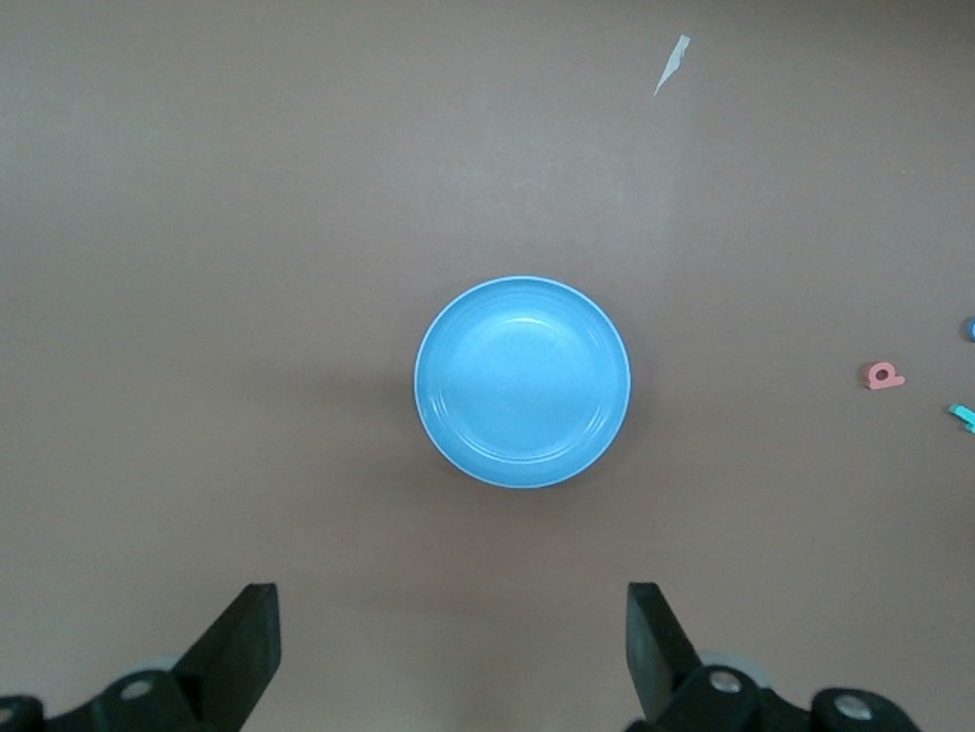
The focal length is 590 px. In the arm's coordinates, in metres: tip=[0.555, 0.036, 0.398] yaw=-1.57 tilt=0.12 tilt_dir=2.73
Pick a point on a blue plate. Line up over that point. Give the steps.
Blue plate: pixel (523, 366)
Going straight down, the gripper lands at: (501, 354)
Error right in the image: about 0.020 m
Error up in the image: about -0.013 m
Image right, in the arm's axes = (cos(yaw), sin(yaw)) = (cos(-1.57), sin(-1.57)) = (0.001, -1.000)
Image up, in the arm's axes = (-sin(yaw), cos(yaw)) = (1.000, 0.001)
Move = error right * image right + error up * image up = 0.020 * (0.001, -1.000) + (-0.013) * (1.000, 0.001) = (-0.013, -0.020) m
Goal = tip + move = (0.555, 0.036) + (-0.013, -0.020) = (0.542, 0.016) m
Length of the move = sqrt((-0.013)^2 + (-0.020)^2) = 0.024 m
Lined up before moving (within 0.02 m)? 0.024 >= 0.02, so no
